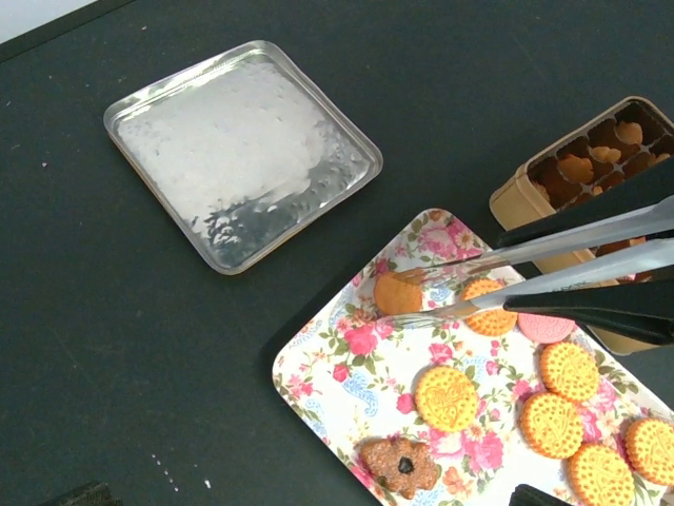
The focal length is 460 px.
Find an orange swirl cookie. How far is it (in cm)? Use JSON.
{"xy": [655, 447], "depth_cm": 35.0}
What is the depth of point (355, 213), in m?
0.402
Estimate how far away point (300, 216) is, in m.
0.389
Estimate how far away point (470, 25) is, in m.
0.515
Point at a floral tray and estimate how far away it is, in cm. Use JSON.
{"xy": [351, 363], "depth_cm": 35.0}
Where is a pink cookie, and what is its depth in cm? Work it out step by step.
Pixel: (547, 329)
Edges: (518, 325), (570, 333)
Size in the image = sqrt((570 - 518)**2 + (333 - 325)**2) = 53 px
Physical size ~ 4.2 cm
Depth = focal length * physical size / size in the image = 460 * 4.2 / 53 = 36.5 cm
